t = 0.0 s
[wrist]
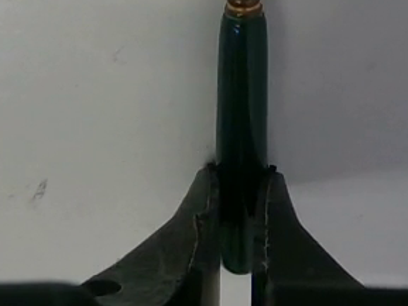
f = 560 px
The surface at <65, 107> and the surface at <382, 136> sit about 81 mm from each other.
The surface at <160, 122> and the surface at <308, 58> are 39 mm apart.
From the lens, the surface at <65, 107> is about 133 mm away.
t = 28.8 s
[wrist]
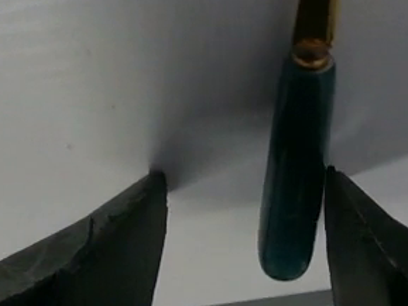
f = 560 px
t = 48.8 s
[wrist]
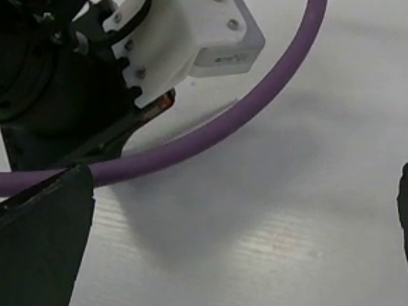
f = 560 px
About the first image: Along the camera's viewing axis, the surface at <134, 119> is 136 mm out.
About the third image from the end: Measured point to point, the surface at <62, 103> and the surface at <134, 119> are 17 mm apart.
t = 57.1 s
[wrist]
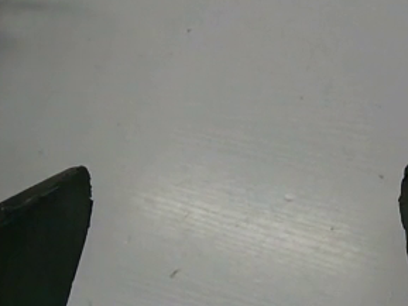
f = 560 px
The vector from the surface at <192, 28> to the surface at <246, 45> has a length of 50 mm.
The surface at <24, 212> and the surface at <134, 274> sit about 253 mm from each other.
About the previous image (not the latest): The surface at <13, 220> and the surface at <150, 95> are 181 mm apart.
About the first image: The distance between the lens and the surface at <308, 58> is 128 mm.
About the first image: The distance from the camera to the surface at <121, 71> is 127 mm.
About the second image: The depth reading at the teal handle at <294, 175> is 128 mm.
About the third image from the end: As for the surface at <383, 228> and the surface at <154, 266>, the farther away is the surface at <154, 266>.
